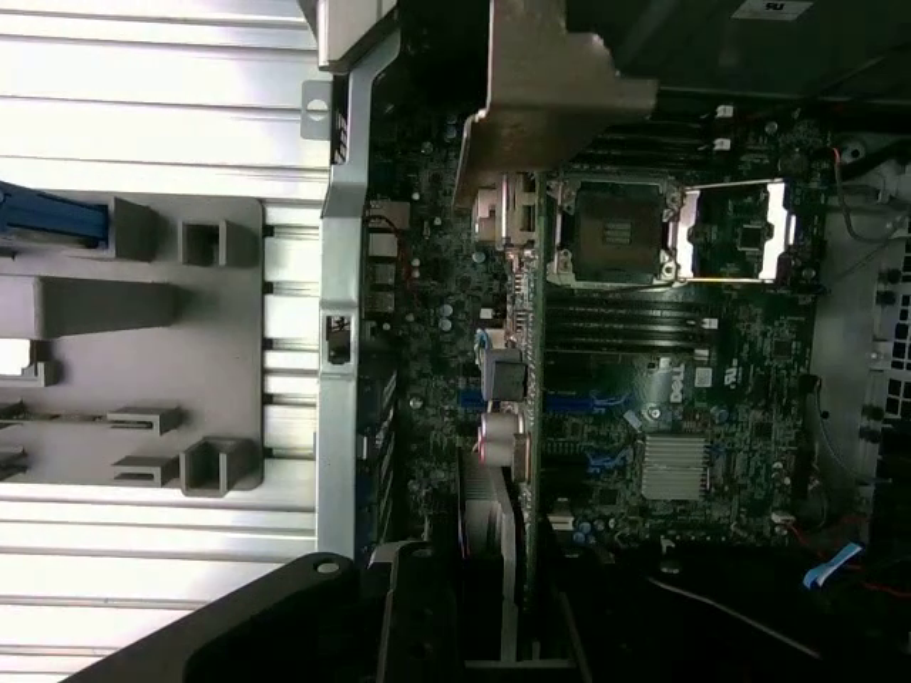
### If a robot wrongly reported which side of the finned silver heatsink the fixture is on, what did it report, right or left?
Right.

### If a point cloud filter discards everything beyond a cutoff distance, which of the open socket or the gpu could survive while the other is cut?
The gpu.

### When painting this scene from back to front, would the finned silver heatsink be painted after the gpu?
No.

### If the gpu and the fixture are sorted by x with reverse=False, which ends up last, the fixture or the gpu?
The gpu.

### Compared with the right side of the image, does the left side show less or more of the finned silver heatsink?
Less.

